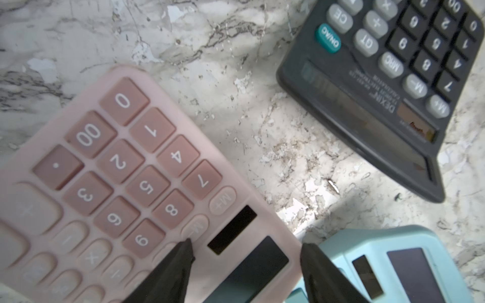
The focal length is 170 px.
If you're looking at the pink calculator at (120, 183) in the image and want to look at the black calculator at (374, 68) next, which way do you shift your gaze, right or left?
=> right
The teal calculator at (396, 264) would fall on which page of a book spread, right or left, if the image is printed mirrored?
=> left
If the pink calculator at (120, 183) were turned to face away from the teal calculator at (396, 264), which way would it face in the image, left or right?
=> left
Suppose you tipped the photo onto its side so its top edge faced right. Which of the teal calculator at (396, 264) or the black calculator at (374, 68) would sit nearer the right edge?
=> the black calculator
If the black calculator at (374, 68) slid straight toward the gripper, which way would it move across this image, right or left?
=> left
